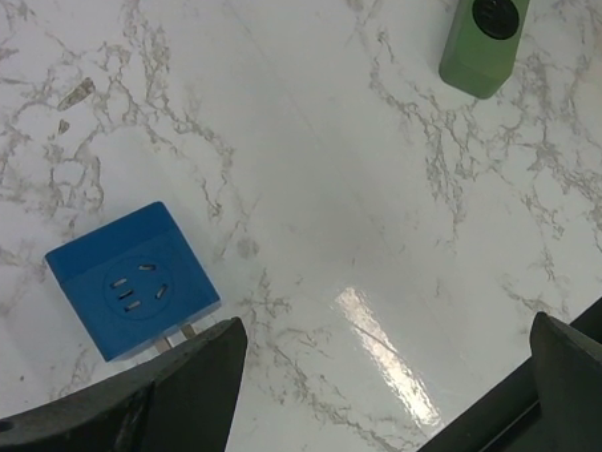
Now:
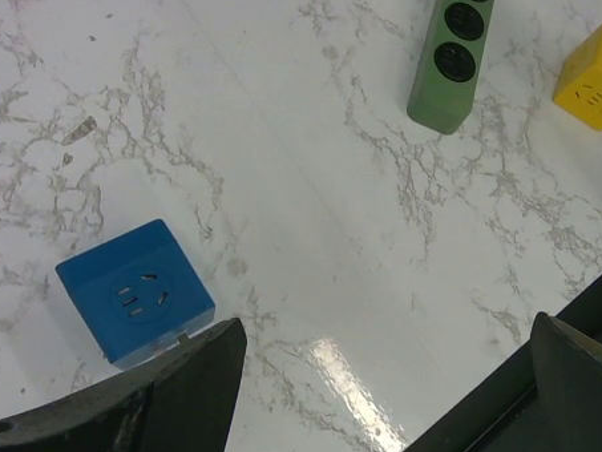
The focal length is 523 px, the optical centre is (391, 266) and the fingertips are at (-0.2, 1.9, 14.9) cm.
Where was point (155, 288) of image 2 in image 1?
[153, 279]
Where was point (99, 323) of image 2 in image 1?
[93, 318]
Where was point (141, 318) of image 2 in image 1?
[139, 313]
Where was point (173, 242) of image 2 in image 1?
[173, 228]
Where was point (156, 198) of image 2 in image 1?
[160, 171]
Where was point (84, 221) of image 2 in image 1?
[83, 196]
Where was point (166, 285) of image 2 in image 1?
[166, 276]
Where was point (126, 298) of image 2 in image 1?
[122, 290]
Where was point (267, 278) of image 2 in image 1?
[281, 260]
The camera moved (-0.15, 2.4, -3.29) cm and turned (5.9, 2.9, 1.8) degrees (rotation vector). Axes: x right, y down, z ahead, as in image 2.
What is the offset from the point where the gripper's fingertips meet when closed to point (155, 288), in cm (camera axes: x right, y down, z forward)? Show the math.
Match in image 1: (153, 279)
Lens distortion: small
Corrected for the turn = (153, 279) rotated by (-5.9, -2.9, -1.8) degrees = (119, 342)
Parallax in y = 342 - 288 = 54 px
Pixels from centre = 342 - 266 = 76 px
Depth = (focal length * move down - pixels from centre * move ahead) / parallax = (523 * 2.4 - 76 * (-3.29)) / 54 = (1255.2 - (-250.04)) / 54 = 1505.24 / 54 = 27.9 cm
Right of the camera = (x - centre x) * depth / focal length = (155 - 391) * 27.9 / 523 = -12.6 cm
Down from the camera = (y - centre y) * depth / focal length = (288 - 266) * 27.9 / 523 = 1.2 cm
Offset = (right, down, depth) - fingertips = (-12.6, 1.2, 27.9) - (-0.2, 1.9, 14.9) = (-12.4, -0.7, 13.0) cm
Between the fingers? no
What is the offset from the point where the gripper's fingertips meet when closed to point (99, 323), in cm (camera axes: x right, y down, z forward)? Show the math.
Match in image 1: (93, 318)
Lens distortion: small
Corrected for the turn = (93, 318) rotated by (-5.9, -2.9, -1.8) degrees = (54, 386)
Parallax in y = 386 - 323 = 63 px
Pixels from centre = 386 - 266 = 120 px
Depth = (focal length * move down - pixels from centre * move ahead) / parallax = (523 * 2.4 - 120 * (-3.29)) / 63 = (1255.2 - (-394.8)) / 63 = 1650 / 63 = 26.2 cm
Right of the camera ~ -14.8 cm
Down from the camera ~ 2.9 cm
Offset = (right, down, depth) - fingertips = (-14.8, 2.9, 26.2) - (-0.2, 1.9, 14.9) = (-14.6, 1.0, 11.3) cm
Between the fingers? no
